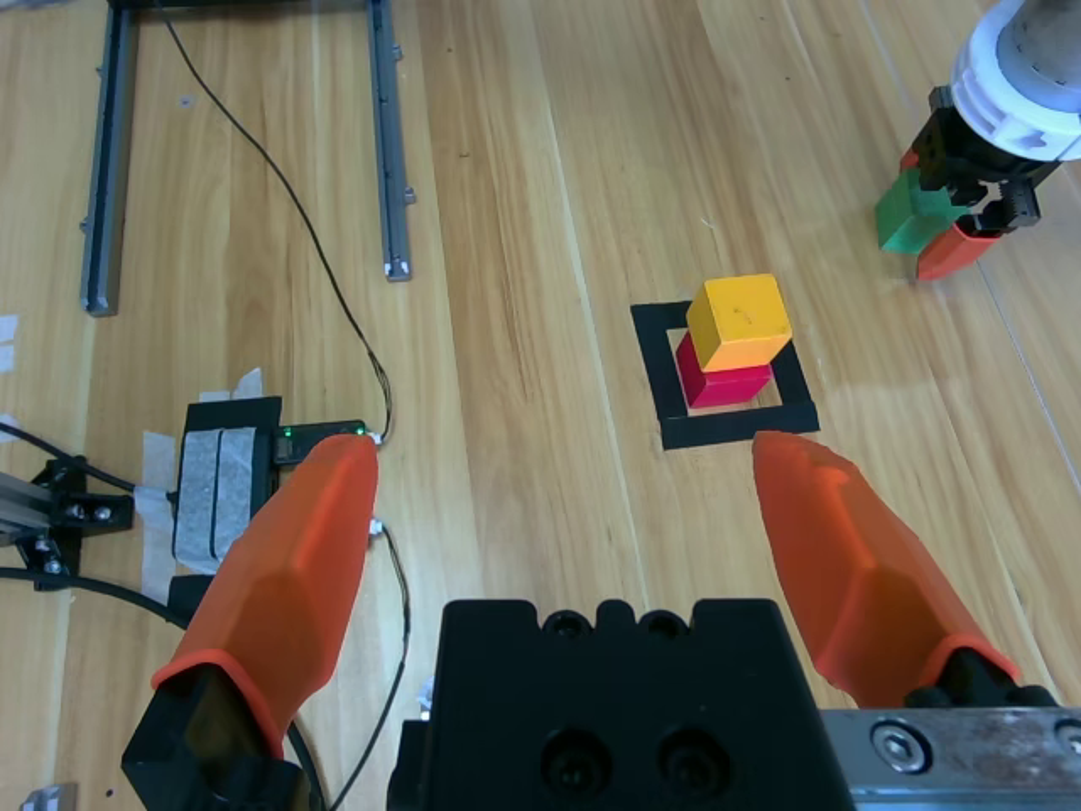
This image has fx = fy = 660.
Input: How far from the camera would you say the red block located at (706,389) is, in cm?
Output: Estimated at 39.0 cm.
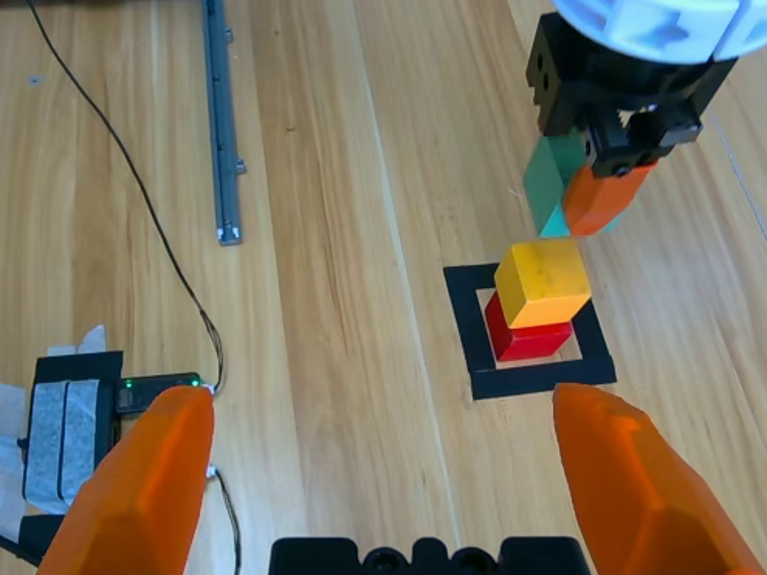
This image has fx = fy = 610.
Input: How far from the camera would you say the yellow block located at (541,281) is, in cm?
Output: Estimated at 35.0 cm.
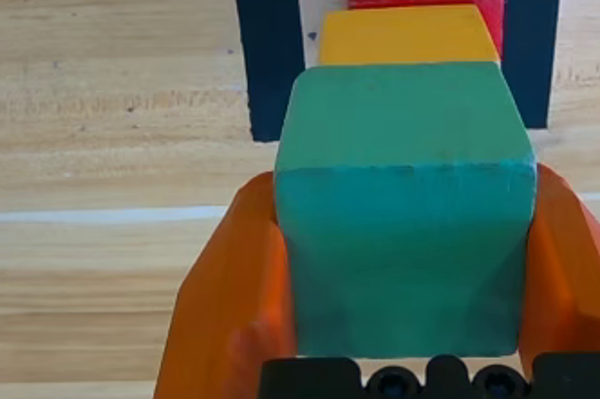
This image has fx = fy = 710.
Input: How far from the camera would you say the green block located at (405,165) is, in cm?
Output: Estimated at 11.0 cm.
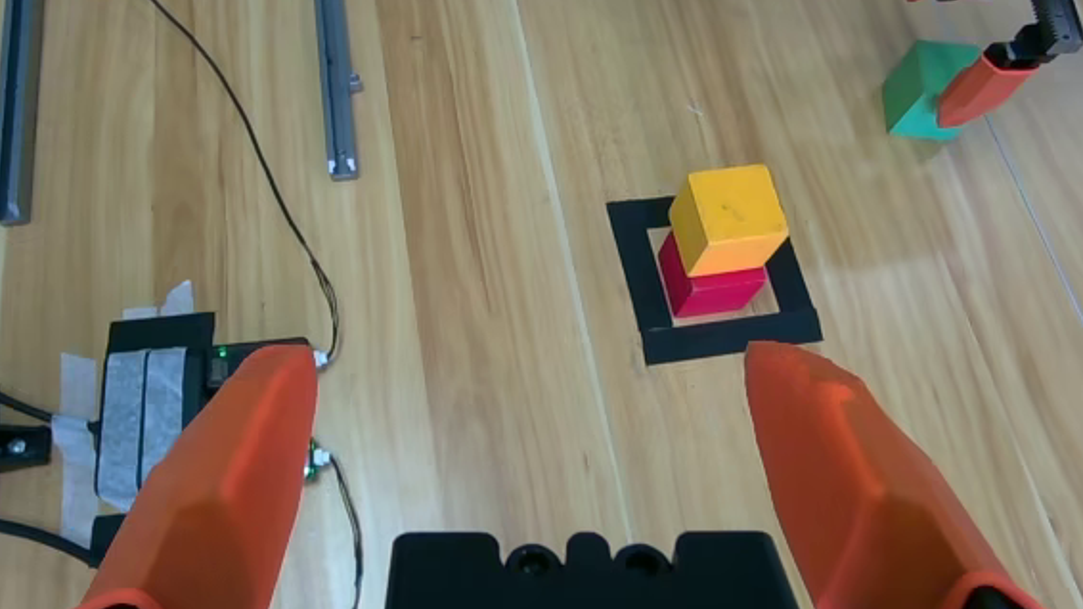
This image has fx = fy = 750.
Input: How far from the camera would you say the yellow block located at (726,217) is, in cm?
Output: Estimated at 35.1 cm.
